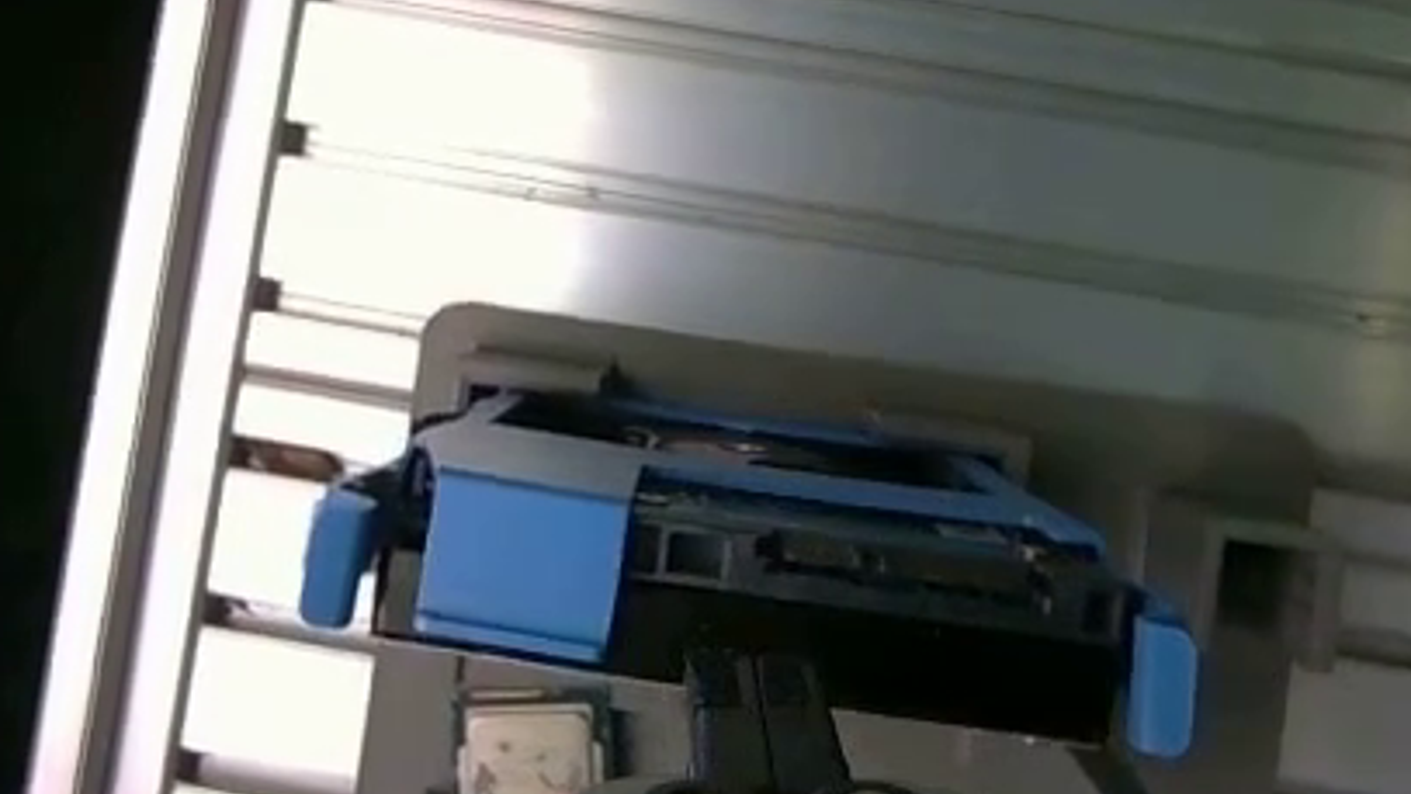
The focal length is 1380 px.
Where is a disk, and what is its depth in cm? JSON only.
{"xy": [747, 539], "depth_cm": 18.4}
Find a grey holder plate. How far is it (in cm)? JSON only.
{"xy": [1253, 487], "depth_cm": 32.8}
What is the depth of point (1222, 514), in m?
0.299
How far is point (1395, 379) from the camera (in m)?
0.333
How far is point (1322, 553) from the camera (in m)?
0.290
